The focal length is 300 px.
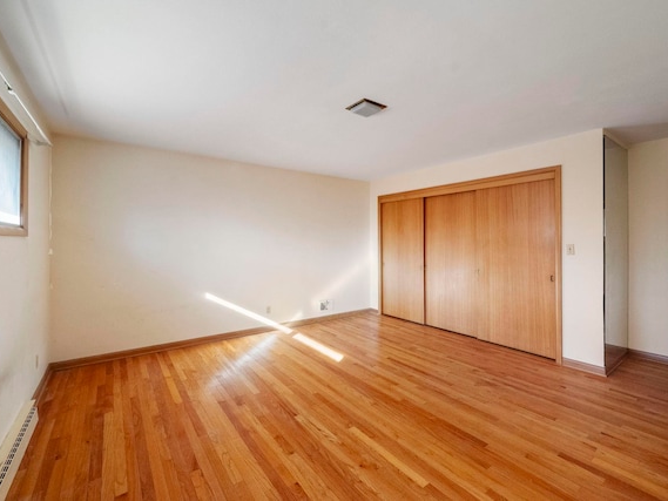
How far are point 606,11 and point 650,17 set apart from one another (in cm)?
26

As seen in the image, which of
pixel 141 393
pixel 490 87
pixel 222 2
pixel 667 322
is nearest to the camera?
pixel 222 2

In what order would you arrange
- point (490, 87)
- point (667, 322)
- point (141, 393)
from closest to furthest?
point (490, 87) < point (141, 393) < point (667, 322)

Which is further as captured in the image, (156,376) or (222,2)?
(156,376)

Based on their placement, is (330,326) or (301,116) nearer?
(301,116)

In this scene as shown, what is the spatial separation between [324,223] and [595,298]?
12.2ft

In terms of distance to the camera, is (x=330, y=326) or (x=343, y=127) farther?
(x=330, y=326)

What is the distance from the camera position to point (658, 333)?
325cm

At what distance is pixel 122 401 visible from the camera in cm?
253

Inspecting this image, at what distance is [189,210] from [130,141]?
975mm

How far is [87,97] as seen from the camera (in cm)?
240

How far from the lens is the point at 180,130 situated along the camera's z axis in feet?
10.1

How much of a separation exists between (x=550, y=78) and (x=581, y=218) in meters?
1.75

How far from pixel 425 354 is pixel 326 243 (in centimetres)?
248

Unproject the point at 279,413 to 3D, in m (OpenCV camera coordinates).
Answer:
(-0.42, 1.28, 2.33)

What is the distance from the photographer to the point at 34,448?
6.41 feet

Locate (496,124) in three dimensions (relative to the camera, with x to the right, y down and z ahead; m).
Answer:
(1.59, -1.23, 2.86)

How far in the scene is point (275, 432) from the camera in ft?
6.88

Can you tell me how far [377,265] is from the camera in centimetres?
561

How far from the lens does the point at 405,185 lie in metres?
4.99

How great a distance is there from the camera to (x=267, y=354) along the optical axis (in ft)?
11.7

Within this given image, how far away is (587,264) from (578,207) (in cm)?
61

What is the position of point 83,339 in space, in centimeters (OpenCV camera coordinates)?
(-275, 98, 330)
